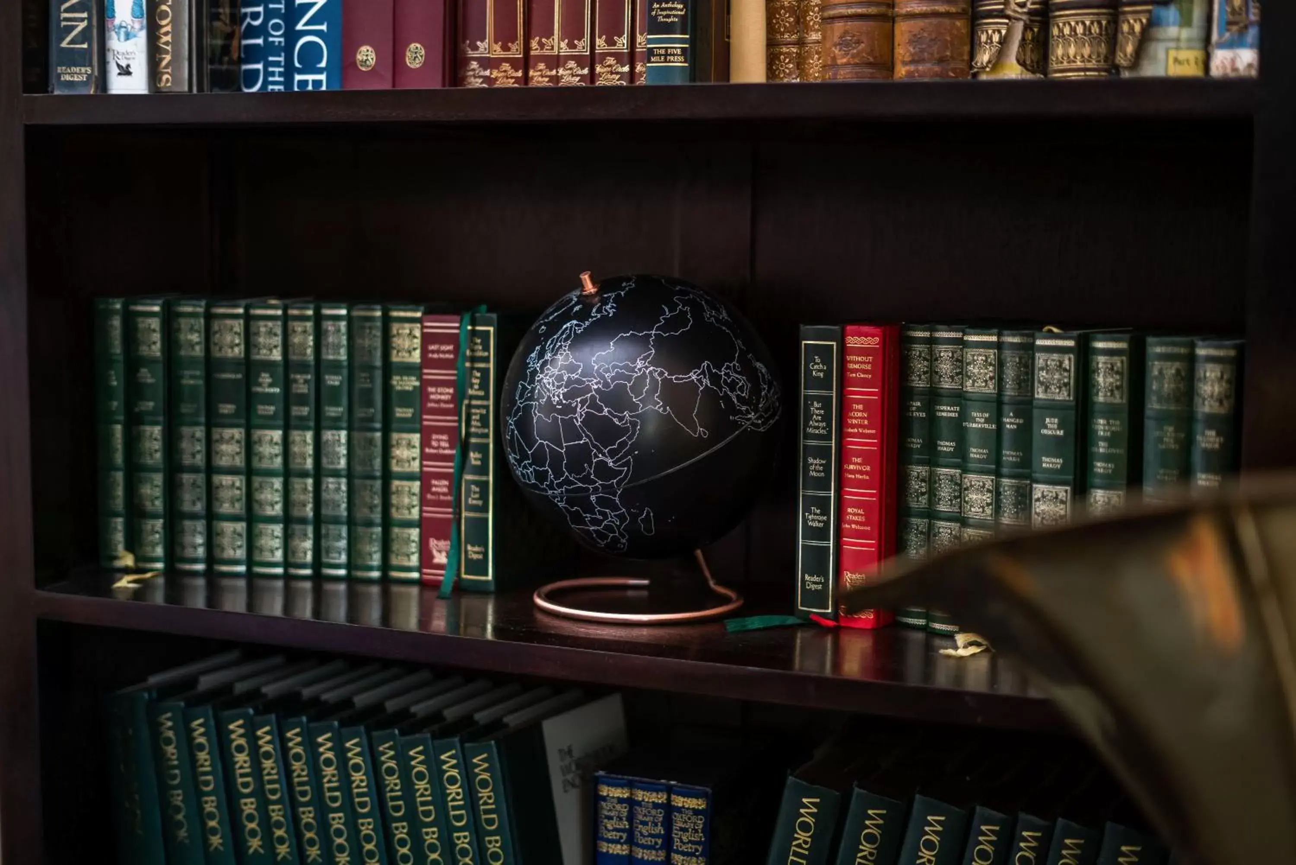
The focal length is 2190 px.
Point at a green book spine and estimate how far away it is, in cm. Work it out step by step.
Pixel: (945, 452)
Edges: (942, 633), (948, 324)
Size in the image = sqrt((948 - 942)^2 + (633 - 324)^2) = 309 px
Physical size ≈ 20.4 cm
Depth = focal length * physical size / size in the image = 2190 * 20.4 / 309 = 144.6 cm
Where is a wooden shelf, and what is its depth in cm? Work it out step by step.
Pixel: (648, 105)
Edges: (22, 114), (1256, 96)
Size in the image = sqrt((1256 - 22)^2 + (114 - 96)^2) = 1234 px
Physical size ≈ 76.8 cm
Depth = focal length * physical size / size in the image = 2190 * 76.8 / 1234 = 136.3 cm
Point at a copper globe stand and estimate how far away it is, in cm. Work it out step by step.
Pixel: (638, 618)
Edges: (532, 597), (741, 602)
Size in the image = sqrt((741 - 532)^2 + (602 - 597)^2) = 209 px
Physical size ≈ 14.3 cm
Depth = focal length * physical size / size in the image = 2190 * 14.3 / 209 = 149.8 cm
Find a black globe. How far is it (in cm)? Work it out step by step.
Pixel: (640, 416)
Edges: (581, 292), (703, 544)
Size in the image = sqrt((703 - 581)^2 + (544 - 292)^2) = 280 px
Physical size ≈ 18.3 cm
Depth = focal length * physical size / size in the image = 2190 * 18.3 / 280 = 143.1 cm
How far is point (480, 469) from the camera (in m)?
1.556
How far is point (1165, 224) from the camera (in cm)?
152.6
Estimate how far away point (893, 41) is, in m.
1.379
